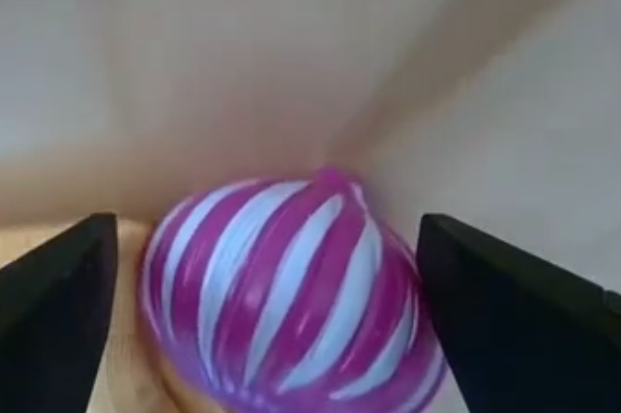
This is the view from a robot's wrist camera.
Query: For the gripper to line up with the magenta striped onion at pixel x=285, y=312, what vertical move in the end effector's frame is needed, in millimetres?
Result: Should be 6 millimeters down.
